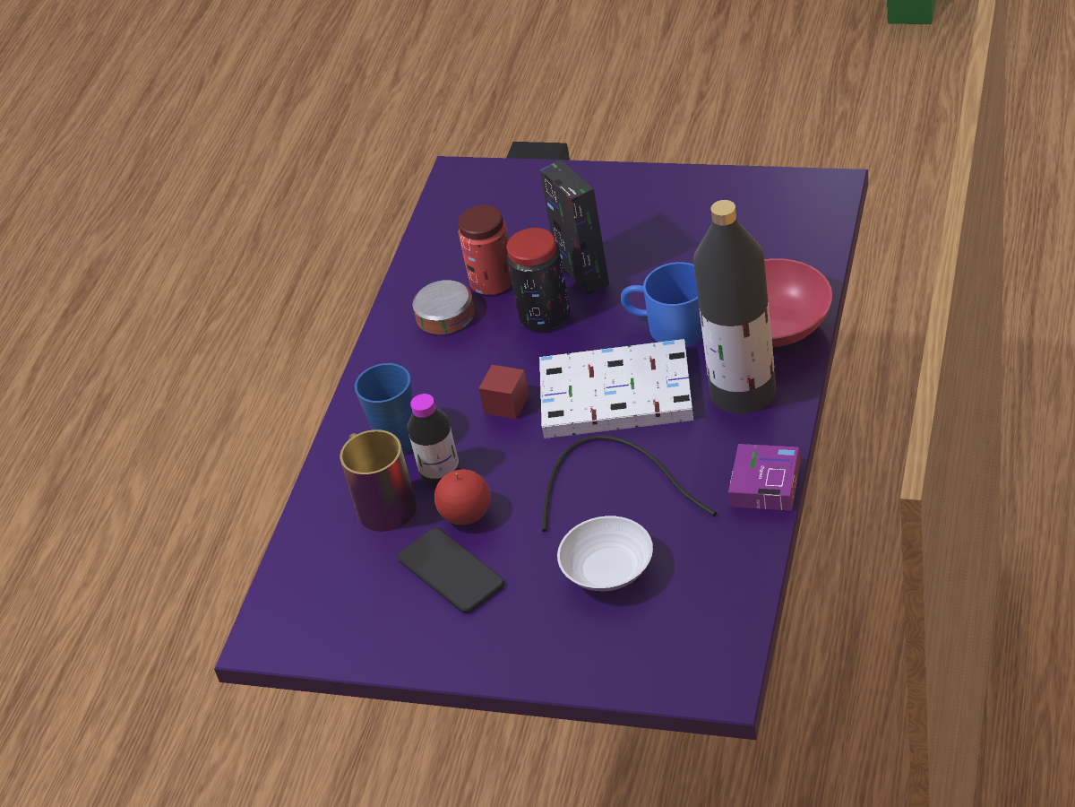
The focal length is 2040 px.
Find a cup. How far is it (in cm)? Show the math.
Pixel: (387, 400)
Opposite edges: (363, 408), (411, 408)
Size in the image = 411 − 363 = 48 px
Physical size ≈ 6.3 cm
Depth = focal length × physical size / size in the image = 2040 × 6.3 / 48 = 267.8 cm
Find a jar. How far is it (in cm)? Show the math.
Pixel: (537, 280)
Opposite edges: (528, 229), (548, 330)
Size in the image = √((548 − 528)² + (330 − 229)²) = 103 px
Physical size ≈ 14.6 cm
Depth = focal length × physical size / size in the image = 2040 × 14.6 / 103 = 289.2 cm
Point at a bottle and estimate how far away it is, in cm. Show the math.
Pixel: (735, 314)
Opposite edges: (700, 310), (768, 303)
Size in the image = √((768 − 700)² + (310 − 303)²) = 68 px
Physical size ≈ 8.5 cm
Depth = focal length × physical size / size in the image = 2040 × 8.5 / 68 = 255.0 cm
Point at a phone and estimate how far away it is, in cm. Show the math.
Pixel: (451, 570)
Opposite edges: (434, 590), (466, 550)
Size in the image = √((466 − 434)² + (590 − 550)²) = 51 px
Physical size ≈ 6.7 cm
Depth = focal length × physical size / size in the image = 2040 × 6.7 / 51 = 268.0 cm
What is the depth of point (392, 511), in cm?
260.3
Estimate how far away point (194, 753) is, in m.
3.522
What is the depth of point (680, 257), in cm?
292.6
